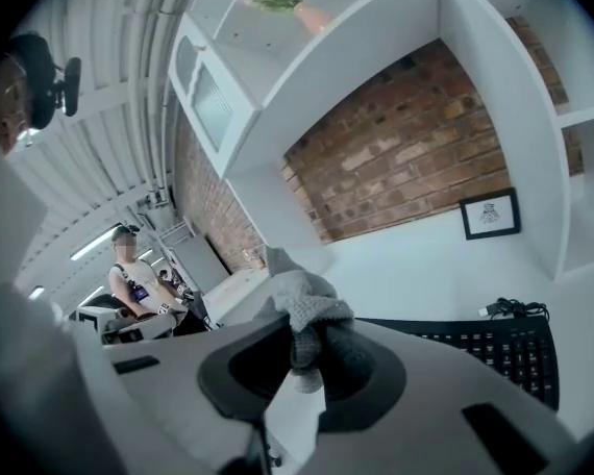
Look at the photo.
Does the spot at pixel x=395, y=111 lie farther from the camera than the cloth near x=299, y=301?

Yes.

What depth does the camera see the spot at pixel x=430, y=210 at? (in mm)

416

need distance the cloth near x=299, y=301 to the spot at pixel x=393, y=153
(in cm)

53.7

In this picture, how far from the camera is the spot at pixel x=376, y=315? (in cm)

30.6

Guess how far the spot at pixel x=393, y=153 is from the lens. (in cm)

41.3

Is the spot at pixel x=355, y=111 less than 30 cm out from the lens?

No.

